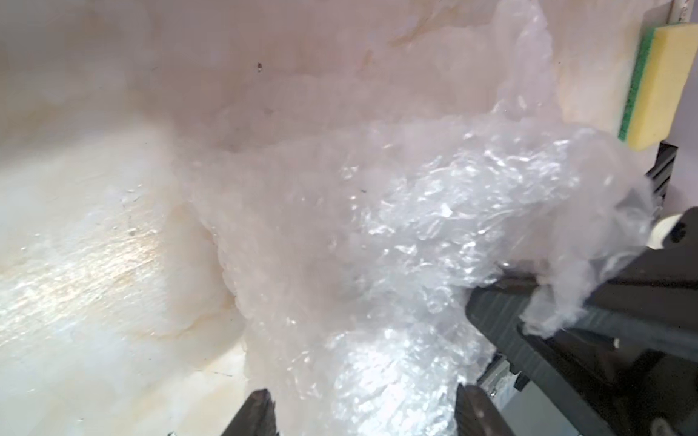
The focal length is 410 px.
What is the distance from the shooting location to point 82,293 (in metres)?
0.146

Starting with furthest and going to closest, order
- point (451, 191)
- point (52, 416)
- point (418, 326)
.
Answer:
1. point (52, 416)
2. point (418, 326)
3. point (451, 191)

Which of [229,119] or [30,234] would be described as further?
[229,119]

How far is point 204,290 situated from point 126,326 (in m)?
0.030

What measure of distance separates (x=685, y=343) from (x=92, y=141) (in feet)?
0.588

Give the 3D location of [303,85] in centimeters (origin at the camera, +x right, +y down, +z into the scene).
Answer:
(-1.9, -5.3, 16.9)

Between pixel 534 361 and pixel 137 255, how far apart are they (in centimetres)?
14.1

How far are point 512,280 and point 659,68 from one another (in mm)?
388

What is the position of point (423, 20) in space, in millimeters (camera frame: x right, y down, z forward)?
(38, -94, 199)

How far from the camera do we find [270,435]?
93 millimetres

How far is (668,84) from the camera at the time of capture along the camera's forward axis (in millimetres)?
395

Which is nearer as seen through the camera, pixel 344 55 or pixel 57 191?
pixel 57 191

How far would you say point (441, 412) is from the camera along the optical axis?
15.4 centimetres

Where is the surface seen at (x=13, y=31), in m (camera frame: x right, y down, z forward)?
(-0.091, -0.048, 0.109)

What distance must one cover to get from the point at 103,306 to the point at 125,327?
0.043 feet

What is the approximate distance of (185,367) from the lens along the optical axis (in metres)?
0.183

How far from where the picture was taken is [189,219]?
160 mm

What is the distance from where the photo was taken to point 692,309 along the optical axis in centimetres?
10.7

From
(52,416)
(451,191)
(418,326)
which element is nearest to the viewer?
(451,191)

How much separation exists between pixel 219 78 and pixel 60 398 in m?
0.123

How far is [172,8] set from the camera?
0.426 ft

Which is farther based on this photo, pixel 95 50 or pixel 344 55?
pixel 344 55

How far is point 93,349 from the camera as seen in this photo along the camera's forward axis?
15.5 centimetres
